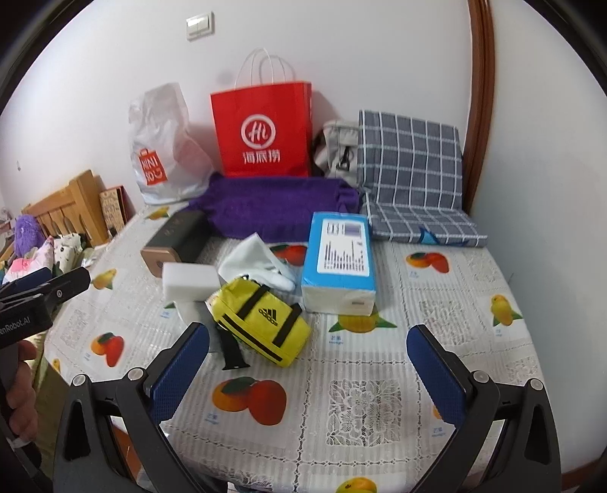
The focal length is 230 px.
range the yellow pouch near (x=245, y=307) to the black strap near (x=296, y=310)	6.1 centimeters
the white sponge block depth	27.7 centimeters
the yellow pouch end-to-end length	10.9 centimeters
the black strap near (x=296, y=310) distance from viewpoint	26.7 centimeters
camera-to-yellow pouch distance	23.8 centimeters
